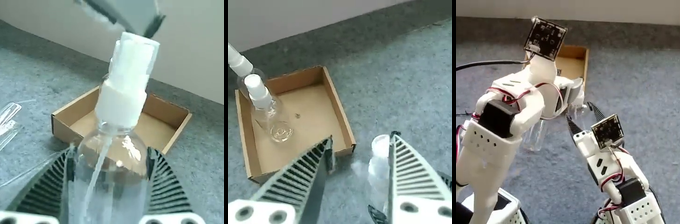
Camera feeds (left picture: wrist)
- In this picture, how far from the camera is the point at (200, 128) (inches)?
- 14.6 in
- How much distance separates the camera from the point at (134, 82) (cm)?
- 9.7 cm
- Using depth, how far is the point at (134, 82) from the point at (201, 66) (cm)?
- 37.7 cm
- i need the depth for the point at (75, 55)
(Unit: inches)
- 21.2 in
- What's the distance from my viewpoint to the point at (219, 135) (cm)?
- 35.9 cm
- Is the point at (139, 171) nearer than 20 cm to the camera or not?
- Yes
